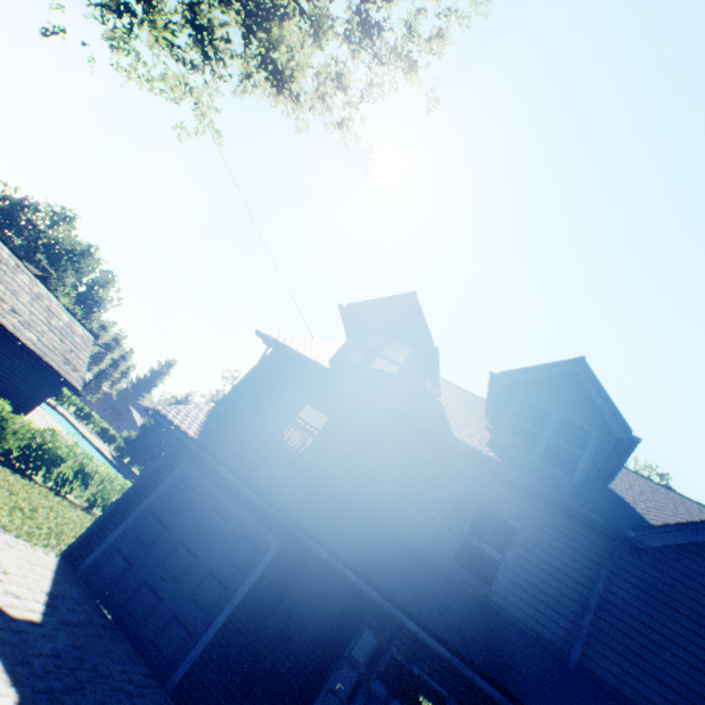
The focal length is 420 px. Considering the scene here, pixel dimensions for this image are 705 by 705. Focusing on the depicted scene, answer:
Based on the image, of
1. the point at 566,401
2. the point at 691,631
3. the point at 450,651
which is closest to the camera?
the point at 450,651

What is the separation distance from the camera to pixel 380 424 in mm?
10729

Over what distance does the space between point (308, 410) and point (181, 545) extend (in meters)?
6.50

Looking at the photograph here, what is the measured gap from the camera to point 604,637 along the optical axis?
7.37 metres

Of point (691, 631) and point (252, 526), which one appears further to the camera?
point (252, 526)

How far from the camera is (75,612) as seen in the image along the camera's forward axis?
26.9 ft

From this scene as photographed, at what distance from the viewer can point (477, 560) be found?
15.3m

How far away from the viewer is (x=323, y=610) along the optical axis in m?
8.49

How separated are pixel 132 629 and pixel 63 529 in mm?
3700

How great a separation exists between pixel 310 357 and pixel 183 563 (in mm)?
5591

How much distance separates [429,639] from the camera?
667 centimetres

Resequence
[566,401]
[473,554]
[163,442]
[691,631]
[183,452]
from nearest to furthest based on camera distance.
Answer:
1. [691,631]
2. [566,401]
3. [183,452]
4. [473,554]
5. [163,442]

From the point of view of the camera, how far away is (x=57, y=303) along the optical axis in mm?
21359

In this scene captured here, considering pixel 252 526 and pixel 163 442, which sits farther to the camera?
pixel 163 442

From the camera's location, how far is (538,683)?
21.6 ft

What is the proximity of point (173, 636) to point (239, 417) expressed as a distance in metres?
4.75

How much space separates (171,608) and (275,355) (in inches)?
253

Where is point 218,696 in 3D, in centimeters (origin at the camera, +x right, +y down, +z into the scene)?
(-232, 606, 801)

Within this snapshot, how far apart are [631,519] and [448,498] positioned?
381 cm

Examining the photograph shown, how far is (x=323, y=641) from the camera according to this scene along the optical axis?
26.8 ft

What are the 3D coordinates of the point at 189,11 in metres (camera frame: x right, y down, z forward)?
(-3.86, -8.13, 9.97)

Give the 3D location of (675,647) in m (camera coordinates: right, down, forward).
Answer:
(5.46, 4.97, 7.10)
